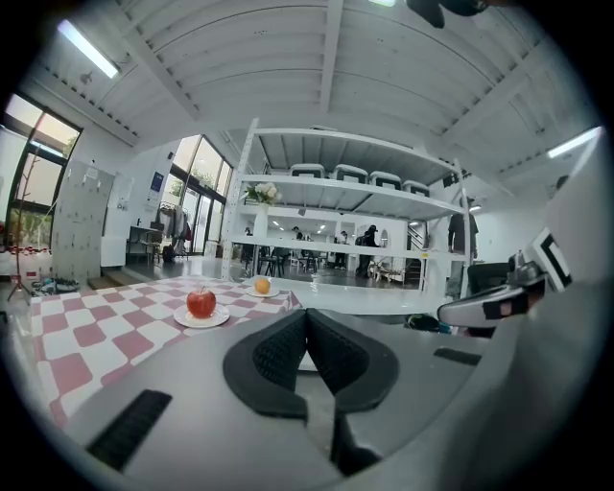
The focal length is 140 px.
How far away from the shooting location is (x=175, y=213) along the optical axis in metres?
3.108

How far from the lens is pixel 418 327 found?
42.06 inches

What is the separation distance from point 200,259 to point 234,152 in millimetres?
4546

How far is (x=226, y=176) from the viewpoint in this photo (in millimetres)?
5727

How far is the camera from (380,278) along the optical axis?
4088 millimetres

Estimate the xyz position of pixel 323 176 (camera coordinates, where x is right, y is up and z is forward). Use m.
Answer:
(0.143, 0.522, 1.110)

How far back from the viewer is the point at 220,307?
0.389 m

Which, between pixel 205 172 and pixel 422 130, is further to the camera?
pixel 205 172

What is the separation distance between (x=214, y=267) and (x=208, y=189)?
3.210 meters

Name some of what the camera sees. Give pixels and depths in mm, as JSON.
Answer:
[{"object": "apple", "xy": [200, 304], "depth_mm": 305}]

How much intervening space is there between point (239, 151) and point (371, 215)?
6081 mm

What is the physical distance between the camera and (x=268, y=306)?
483 millimetres

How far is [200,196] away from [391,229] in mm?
6512

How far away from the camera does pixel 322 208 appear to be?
1520 millimetres

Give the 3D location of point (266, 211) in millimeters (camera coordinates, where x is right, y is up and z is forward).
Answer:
(-276, 207, 972)

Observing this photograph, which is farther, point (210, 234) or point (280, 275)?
point (210, 234)

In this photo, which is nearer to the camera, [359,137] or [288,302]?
[288,302]

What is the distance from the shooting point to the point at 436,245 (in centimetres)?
136.8
